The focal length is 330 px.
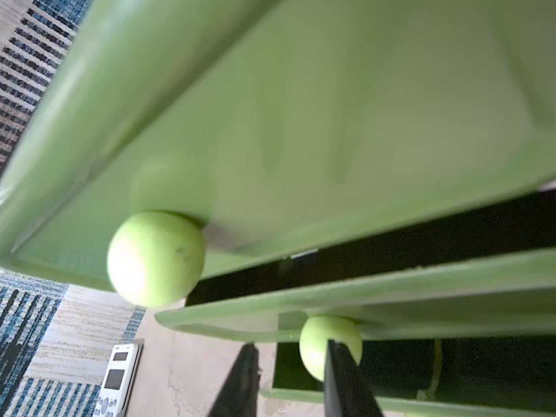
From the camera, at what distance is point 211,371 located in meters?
0.377

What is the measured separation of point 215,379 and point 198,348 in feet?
0.175

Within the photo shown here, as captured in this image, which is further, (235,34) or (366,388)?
(366,388)

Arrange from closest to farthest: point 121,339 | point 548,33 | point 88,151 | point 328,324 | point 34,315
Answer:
point 548,33
point 88,151
point 328,324
point 34,315
point 121,339

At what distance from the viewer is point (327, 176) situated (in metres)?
0.061

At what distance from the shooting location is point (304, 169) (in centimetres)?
6.0

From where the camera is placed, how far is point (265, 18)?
0.041 m

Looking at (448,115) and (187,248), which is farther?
(187,248)

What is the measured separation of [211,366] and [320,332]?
289 mm

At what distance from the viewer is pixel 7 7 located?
44.4 cm

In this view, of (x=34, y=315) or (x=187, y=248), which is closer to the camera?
(x=187, y=248)

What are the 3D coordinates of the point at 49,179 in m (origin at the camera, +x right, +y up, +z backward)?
(-0.050, 0.006, -0.076)

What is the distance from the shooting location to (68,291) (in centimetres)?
54.5

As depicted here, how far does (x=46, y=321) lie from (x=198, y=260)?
57.7cm

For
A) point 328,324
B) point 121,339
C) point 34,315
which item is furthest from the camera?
point 121,339

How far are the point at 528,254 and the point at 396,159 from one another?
0.031m

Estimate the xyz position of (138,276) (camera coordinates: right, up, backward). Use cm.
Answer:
(-3.1, -1.4, -7.9)

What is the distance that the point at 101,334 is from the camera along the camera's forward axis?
58.3 centimetres

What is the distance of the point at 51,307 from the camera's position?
0.537m

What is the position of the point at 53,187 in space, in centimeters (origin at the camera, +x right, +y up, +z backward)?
(-5.1, 0.5, -7.9)

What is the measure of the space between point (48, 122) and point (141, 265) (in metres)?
0.033

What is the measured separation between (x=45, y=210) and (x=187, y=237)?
1.52 inches

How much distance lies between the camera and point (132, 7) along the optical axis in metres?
0.043
